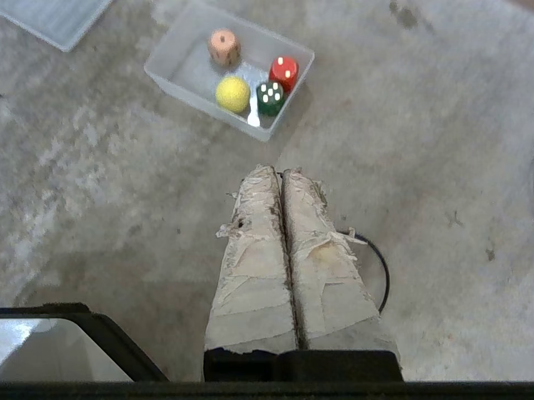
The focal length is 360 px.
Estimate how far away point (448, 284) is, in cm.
61.1
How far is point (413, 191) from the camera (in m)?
0.649
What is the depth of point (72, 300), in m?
0.639
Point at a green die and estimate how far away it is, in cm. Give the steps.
Position in the image: (270, 89)
Edges: (269, 80), (272, 116)
Apparent span = sqrt((272 - 269)^2 + (116 - 80)^2) = 36 px
Physical span: about 6.3 cm
Depth = focal length * physical span / apparent span = 360 * 6.3 / 36 = 63.0 cm
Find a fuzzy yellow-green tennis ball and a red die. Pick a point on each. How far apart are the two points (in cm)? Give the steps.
Fuzzy yellow-green tennis ball: at (232, 88), depth: about 64.4 cm
Red die: at (284, 65), depth: about 65.9 cm
Gap in the image plane: about 10.6 cm
Depth gap = 65.9 - 64.4 = 1.5 cm
Distance = sqrt(gap in the image plane^2 + depth gap^2) = sqrt(10.6^2 + 1.5^2) = 10.7 cm
